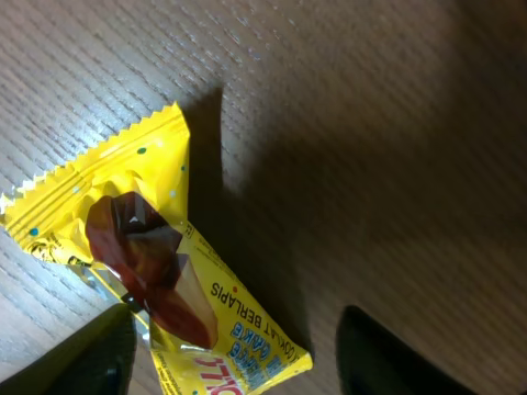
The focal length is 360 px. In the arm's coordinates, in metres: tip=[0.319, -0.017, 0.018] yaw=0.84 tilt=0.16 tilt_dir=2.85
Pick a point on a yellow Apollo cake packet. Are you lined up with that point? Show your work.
Yellow Apollo cake packet: pixel (94, 217)
Spot straight below the gripper: (231, 306)
Error right in the picture ≈ -0.035 m
Error up in the picture ≈ 0.028 m
Picture right, in the arm's axes = (cos(yaw), sin(yaw)) = (cos(0.84), sin(0.84)) = (0.667, 0.745)
Picture up, in the arm's axes = (-sin(yaw), cos(yaw)) = (-0.745, 0.667)
Move = error right * picture right + error up * picture up = -0.035 * (0.667, 0.745) + 0.028 * (-0.745, 0.667) = (-0.044, -0.007) m
Target = tip + move = (0.319, -0.017) + (-0.044, -0.007) = (0.275, -0.024) m
Distance to move = sqrt((-0.044)^2 + (-0.007)^2) = 0.045 m
Lined up (within 0.02 m)? 0.045 >= 0.02, so no
